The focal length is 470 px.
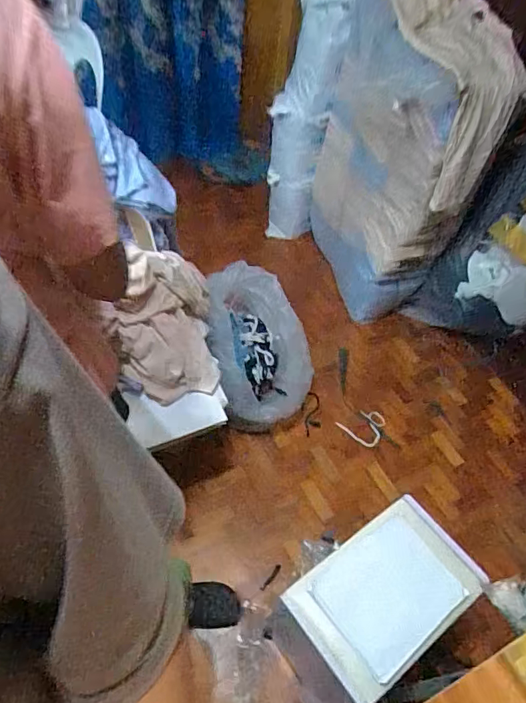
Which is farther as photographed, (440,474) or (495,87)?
(440,474)

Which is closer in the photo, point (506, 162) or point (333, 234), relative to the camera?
point (506, 162)

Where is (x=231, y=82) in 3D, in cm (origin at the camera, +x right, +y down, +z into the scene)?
(-13.6, -113.0, 211.0)

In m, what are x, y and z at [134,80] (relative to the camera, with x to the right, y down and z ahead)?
(-0.581, -1.209, 2.240)

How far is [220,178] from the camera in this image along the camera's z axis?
2.526 metres

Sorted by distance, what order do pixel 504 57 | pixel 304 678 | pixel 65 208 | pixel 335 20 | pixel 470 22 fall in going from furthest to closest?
pixel 335 20
pixel 470 22
pixel 504 57
pixel 304 678
pixel 65 208

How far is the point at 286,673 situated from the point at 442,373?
1126 millimetres

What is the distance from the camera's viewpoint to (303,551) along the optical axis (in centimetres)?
130.3

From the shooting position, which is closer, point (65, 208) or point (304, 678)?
point (65, 208)

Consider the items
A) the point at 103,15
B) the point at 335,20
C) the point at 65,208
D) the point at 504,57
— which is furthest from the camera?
the point at 103,15

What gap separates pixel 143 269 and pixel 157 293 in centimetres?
6.1

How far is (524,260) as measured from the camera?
1.615 m

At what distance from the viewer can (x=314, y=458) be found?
152.6 cm

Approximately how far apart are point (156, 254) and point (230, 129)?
137.7 centimetres

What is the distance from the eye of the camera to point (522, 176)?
1511mm

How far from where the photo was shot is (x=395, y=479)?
1455 mm

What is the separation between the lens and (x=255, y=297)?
5.093 feet

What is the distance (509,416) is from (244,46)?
1.680 metres

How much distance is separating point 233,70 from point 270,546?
185.2 cm

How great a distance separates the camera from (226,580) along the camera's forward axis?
1.252m

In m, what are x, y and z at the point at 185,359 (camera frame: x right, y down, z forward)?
(-0.192, 0.024, 1.165)

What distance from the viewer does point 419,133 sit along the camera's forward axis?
55.04 inches

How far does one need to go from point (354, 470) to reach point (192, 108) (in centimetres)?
187.1
